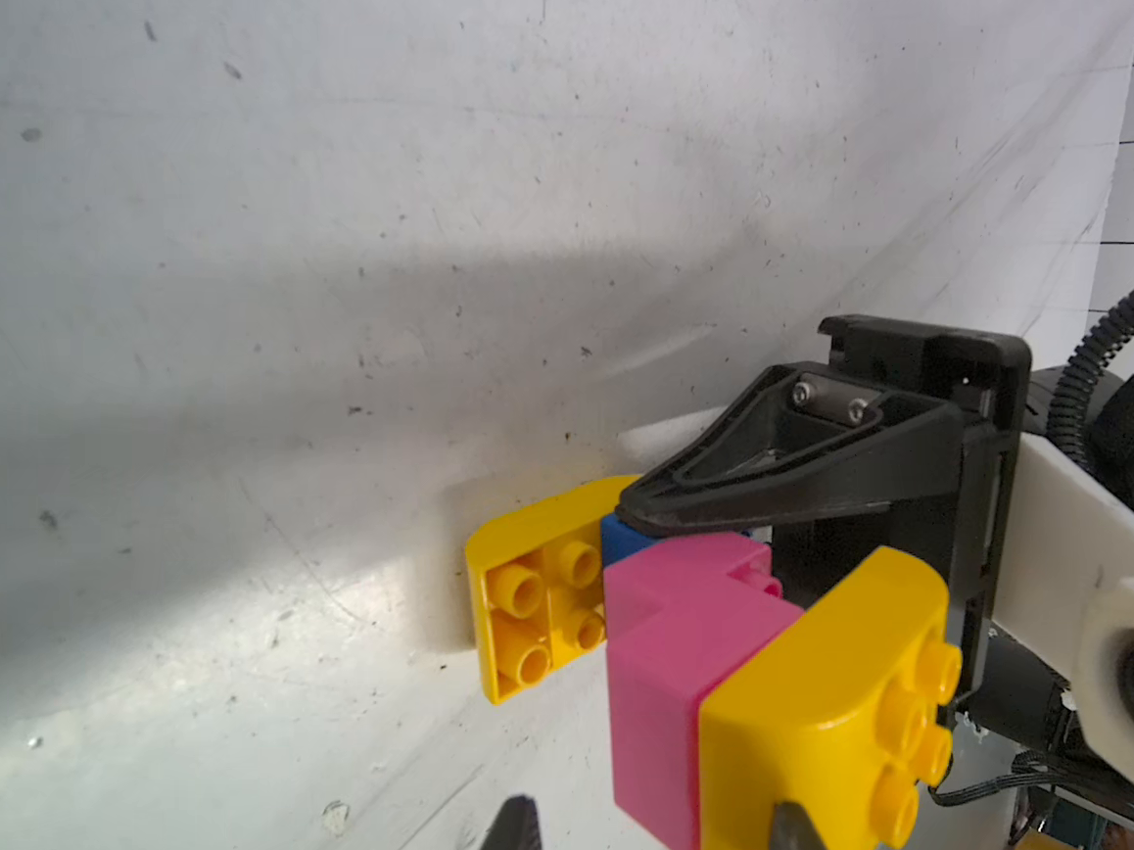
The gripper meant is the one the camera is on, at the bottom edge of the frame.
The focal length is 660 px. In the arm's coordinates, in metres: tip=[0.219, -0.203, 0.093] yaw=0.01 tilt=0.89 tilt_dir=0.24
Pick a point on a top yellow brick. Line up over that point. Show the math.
Top yellow brick: pixel (822, 733)
Spot straight below the gripper: (394, 641)
Gap right in the image ≈ 0.013 m
Gap up in the image ≈ 0.016 m (measured in the arm's xy plane; from this camera angle, the point appears below the landing spot)
Image right, in the arm's axes = (cos(yaw), sin(yaw)) = (cos(0.01), sin(0.01)) = (1.000, 0.010)
Image up, in the arm's axes = (-sin(yaw), cos(yaw)) = (-0.010, 1.000)
Move = gap right × image right + gap up × image up = 0.013 × (1.000, 0.010) + 0.016 × (-0.010, 1.000) = (0.013, 0.016) m
New position = tip + move = (0.219, -0.203) + (0.013, 0.016) = (0.232, -0.187) m
Distance to move = √(0.013² + 0.016²) = 0.021 m
Lined up before the move (within 0.02 m)? 0.021 ≥ 0.02, so no
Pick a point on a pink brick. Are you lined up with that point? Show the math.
Pink brick: pixel (660, 684)
Spot straight below the gripper: (394, 641)
Gap right in the image ≈ 0.008 m
Gap up in the image ≈ 0.015 m (measured in the arm's xy plane; from this camera angle, the point appears below the landing spot)
Image right, in the arm's axes = (cos(yaw), sin(yaw)) = (cos(0.01), sin(0.01)) = (1.000, 0.010)
Image up, in the arm's axes = (-sin(yaw), cos(yaw)) = (-0.010, 1.000)
Move = gap right × image right + gap up × image up = 0.008 × (1.000, 0.010) + 0.015 × (-0.010, 1.000) = (0.008, 0.015) m
New position = tip + move = (0.219, -0.203) + (0.008, 0.015) = (0.227, -0.188) m
Distance to move = √(0.008² + 0.015²) = 0.017 m
Lined up (within 0.02 m)? 0.017 < 0.02, so yes
